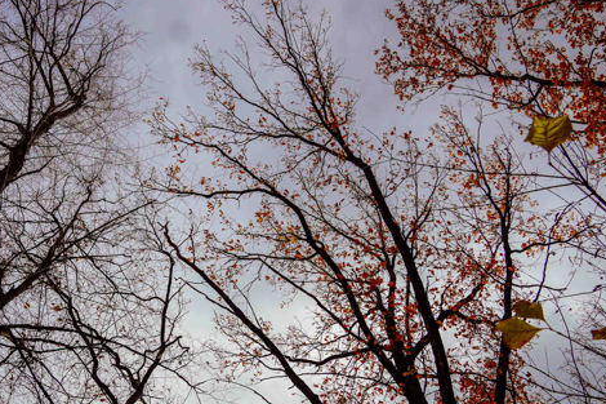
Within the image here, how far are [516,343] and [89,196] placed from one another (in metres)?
5.46

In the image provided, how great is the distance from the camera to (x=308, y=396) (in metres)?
5.28

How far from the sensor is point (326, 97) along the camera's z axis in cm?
853

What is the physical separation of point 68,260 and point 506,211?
6323 millimetres

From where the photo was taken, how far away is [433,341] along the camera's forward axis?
19.4 feet

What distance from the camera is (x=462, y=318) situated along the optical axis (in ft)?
23.5

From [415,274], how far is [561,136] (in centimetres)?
300

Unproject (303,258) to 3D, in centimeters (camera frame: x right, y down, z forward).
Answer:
(-3, 90, 693)

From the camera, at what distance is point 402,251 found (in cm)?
666

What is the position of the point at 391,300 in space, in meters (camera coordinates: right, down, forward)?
(1.40, 1.61, 7.38)

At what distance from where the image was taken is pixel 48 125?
6.51 meters

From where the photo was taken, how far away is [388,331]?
6914 millimetres

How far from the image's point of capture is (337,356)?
677cm

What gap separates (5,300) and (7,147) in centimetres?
248

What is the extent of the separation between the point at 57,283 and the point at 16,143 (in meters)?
2.24

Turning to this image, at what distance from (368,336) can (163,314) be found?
289 cm

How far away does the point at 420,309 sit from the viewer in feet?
20.5

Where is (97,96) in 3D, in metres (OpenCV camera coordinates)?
(-3.55, -1.83, 7.07)
